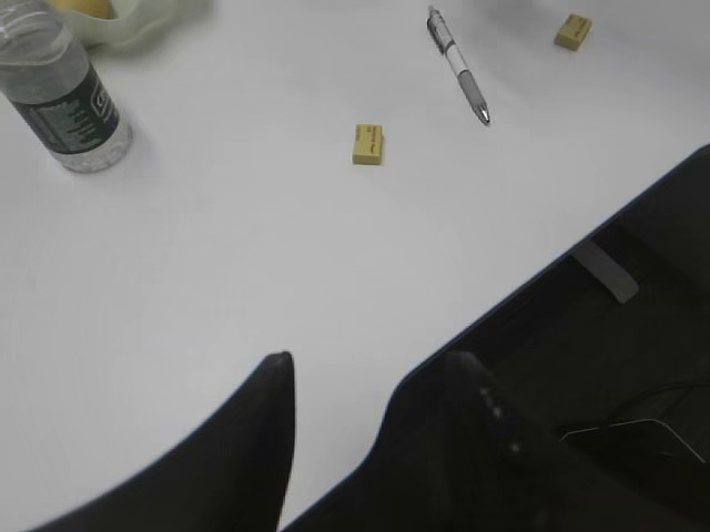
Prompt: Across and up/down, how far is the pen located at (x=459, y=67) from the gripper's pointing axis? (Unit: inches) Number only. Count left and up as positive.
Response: [-3, 2]

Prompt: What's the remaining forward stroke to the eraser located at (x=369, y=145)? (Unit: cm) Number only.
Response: 32

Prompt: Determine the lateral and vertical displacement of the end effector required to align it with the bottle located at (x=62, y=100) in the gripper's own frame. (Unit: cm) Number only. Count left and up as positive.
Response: [20, 3]

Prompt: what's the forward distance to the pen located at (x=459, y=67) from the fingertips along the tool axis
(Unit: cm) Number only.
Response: 40

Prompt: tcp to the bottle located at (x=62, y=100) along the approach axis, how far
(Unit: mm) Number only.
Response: 270

